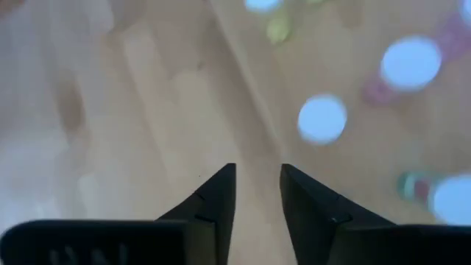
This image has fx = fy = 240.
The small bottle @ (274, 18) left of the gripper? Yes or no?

No

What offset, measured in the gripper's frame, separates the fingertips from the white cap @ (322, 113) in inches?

Estimate: 1.5 inches to the right, 0.8 inches up and 1.5 inches forward.

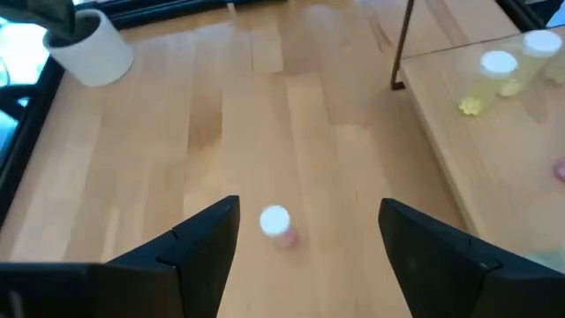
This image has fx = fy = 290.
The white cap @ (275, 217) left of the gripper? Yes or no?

Yes

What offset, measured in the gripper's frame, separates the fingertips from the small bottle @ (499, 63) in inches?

Estimate: 6.6 inches to the right, 2.1 inches up and 6.1 inches forward.

